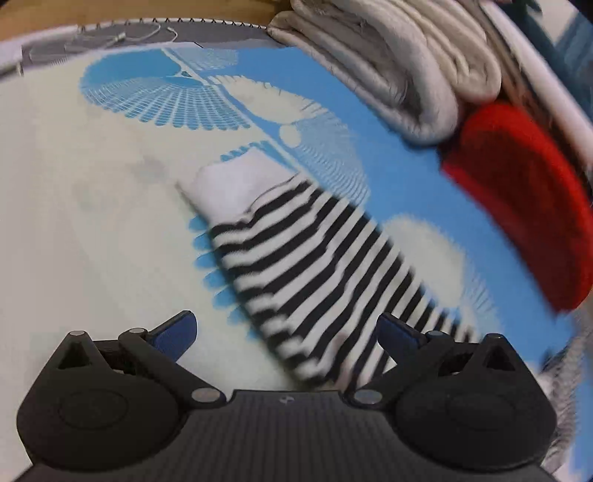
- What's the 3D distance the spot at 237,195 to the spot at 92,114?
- 16.8cm.
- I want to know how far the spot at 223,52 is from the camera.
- 36.7cm.
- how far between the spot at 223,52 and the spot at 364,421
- 49.9cm.
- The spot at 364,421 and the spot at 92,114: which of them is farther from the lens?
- The spot at 92,114.
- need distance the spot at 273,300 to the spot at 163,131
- 17.6cm.
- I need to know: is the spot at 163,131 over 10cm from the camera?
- Yes.
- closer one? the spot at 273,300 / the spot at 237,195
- The spot at 273,300.
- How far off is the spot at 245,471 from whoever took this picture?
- 3.7cm.
